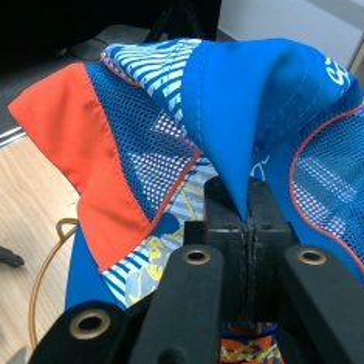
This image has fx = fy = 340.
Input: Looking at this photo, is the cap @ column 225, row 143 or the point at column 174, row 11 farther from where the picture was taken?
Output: Looks like the point at column 174, row 11.
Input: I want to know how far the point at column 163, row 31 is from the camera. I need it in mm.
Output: Somewhere near 1571 mm.
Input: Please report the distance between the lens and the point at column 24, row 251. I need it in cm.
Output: That's 46.9 cm.
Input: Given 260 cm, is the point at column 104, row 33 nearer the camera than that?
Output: Yes
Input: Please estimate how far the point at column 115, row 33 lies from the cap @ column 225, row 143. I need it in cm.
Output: 184.7 cm
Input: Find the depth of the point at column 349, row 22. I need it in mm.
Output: About 1226 mm.
